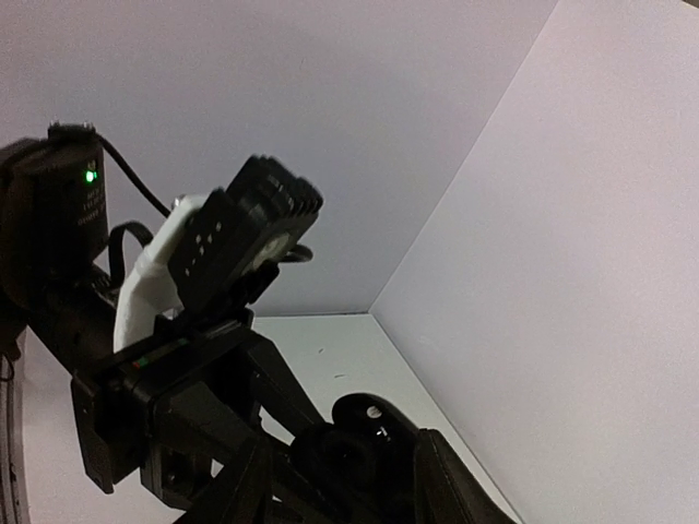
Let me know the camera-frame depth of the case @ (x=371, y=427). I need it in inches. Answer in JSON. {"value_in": 5.2}
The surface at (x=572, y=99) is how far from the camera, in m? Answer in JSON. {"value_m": 0.540}
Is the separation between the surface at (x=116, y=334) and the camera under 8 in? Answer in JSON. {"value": true}
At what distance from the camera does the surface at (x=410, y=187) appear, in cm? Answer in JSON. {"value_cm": 69.5}
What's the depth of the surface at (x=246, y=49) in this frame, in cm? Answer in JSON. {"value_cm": 39.2}
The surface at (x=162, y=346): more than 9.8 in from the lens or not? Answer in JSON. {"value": false}
